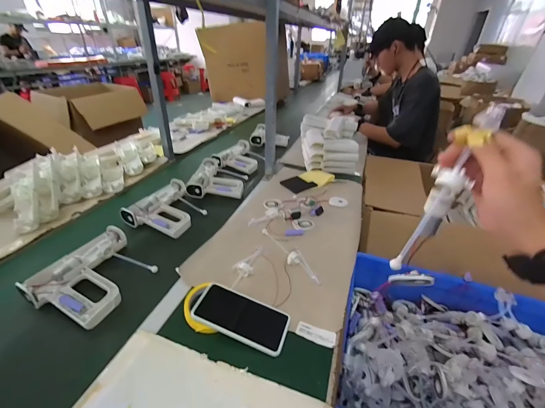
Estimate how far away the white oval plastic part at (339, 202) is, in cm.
86.0
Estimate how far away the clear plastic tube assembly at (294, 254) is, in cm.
64.3
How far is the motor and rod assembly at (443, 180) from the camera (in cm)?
32.0
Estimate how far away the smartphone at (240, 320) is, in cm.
49.0
